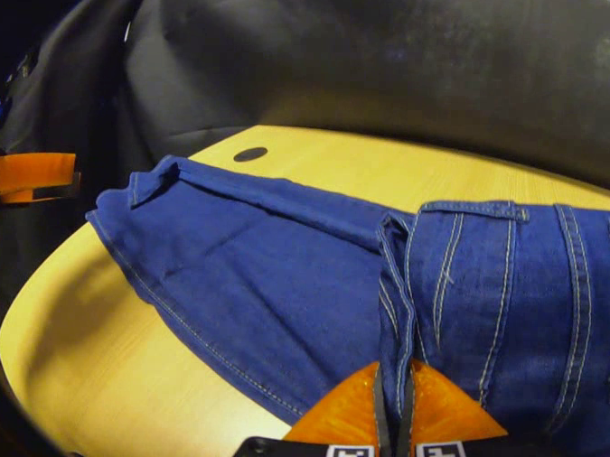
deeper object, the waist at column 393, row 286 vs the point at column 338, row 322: The point at column 338, row 322
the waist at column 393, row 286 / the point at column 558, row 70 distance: 32.1 centimeters
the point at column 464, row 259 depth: 12.5 centimeters
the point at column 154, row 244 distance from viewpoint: 26.0 centimeters
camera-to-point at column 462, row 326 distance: 10.5 centimeters
